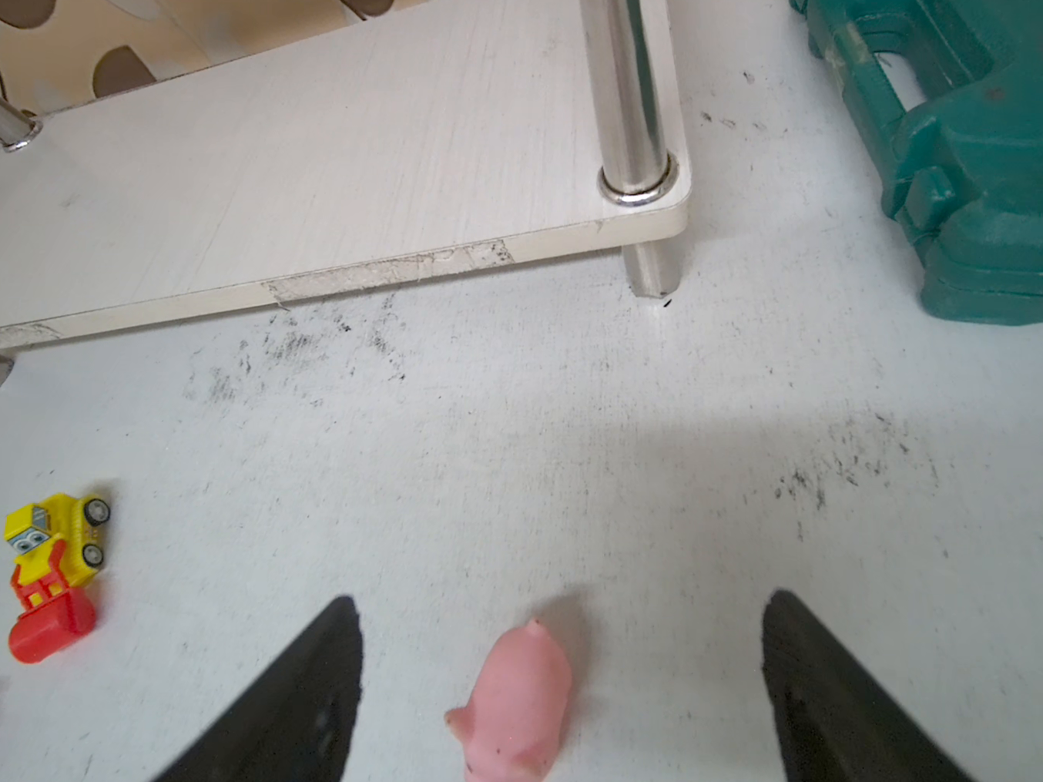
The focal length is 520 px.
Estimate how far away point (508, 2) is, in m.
0.323
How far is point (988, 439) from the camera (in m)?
0.188
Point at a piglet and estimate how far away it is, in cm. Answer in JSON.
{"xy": [510, 721], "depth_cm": 16.4}
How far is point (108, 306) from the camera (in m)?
0.274
